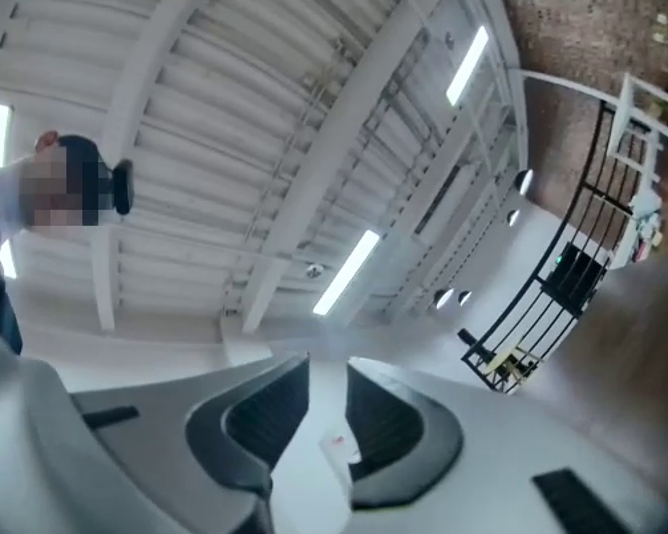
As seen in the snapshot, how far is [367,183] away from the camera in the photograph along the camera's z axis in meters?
2.330

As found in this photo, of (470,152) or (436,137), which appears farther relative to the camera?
(470,152)

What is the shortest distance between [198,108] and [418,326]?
6.403 m

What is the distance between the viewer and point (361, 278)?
3431 mm

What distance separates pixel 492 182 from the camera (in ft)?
12.007

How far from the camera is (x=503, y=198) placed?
5.163 m

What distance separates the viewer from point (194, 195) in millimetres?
1435

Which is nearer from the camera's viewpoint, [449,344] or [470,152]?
[470,152]

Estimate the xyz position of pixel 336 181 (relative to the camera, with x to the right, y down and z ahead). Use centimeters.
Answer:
(3.4, -94.7, 207.9)

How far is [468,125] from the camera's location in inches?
90.00

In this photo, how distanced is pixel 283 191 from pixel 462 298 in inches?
234.44

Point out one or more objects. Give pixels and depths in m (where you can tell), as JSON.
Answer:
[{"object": "black railing", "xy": [566, 272]}, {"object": "white ribbed ceiling", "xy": [234, 85], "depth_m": 1.066}]

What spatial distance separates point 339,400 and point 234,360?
1.468 metres

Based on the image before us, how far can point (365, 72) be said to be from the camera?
129.7 cm

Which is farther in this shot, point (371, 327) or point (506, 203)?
point (506, 203)

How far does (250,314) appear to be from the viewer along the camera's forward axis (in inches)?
84.99

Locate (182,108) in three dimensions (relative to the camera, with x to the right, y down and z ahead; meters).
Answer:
(-1.123, -1.157, 0.977)

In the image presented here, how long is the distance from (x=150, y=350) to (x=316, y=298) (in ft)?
7.798
